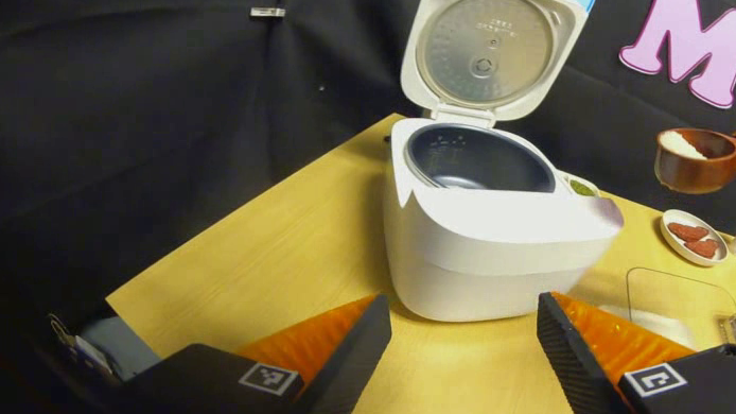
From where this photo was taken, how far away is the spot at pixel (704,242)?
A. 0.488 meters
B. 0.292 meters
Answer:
A
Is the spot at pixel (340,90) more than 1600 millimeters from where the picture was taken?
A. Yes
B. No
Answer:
B
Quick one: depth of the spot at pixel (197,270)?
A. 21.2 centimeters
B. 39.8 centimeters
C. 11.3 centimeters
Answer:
B
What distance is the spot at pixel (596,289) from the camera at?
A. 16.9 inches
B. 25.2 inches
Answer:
A
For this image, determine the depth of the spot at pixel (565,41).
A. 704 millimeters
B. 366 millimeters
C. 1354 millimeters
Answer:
B
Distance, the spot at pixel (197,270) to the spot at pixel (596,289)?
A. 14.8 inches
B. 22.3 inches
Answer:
B
